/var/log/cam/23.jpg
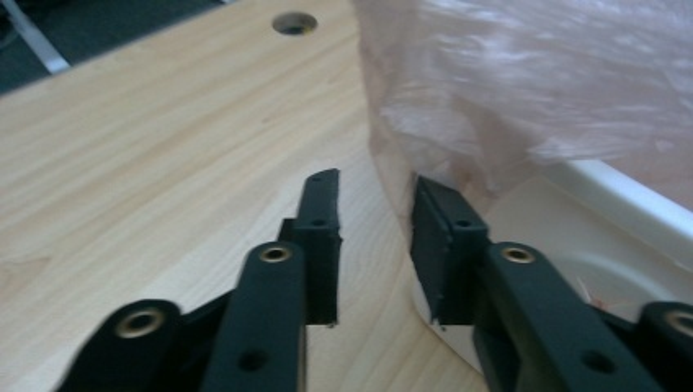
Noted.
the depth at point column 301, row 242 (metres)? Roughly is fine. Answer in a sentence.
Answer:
It's 0.08 m away.
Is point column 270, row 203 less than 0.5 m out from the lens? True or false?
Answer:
True
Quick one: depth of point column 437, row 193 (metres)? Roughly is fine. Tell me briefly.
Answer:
Around 0.10 m.
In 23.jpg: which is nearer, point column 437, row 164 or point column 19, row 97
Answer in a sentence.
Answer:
That's point column 437, row 164.
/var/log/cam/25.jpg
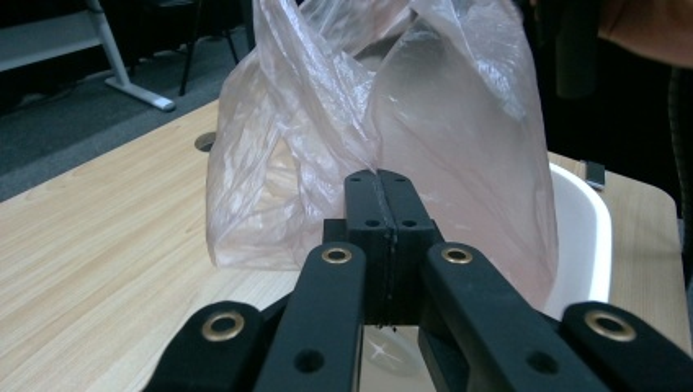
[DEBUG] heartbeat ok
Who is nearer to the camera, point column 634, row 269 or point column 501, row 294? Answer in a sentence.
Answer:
Point column 501, row 294 is nearer the lens.
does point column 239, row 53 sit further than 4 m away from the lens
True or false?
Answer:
False
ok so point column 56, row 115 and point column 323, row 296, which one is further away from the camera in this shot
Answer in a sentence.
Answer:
Point column 56, row 115 is farther.
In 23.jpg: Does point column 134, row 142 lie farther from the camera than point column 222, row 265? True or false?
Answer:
True
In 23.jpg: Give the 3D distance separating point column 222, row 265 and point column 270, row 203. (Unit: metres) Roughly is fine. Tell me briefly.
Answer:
Roughly 0.05 m in a straight line.
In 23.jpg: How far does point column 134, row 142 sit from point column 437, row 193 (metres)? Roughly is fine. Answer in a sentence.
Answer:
The distance is about 0.27 m.
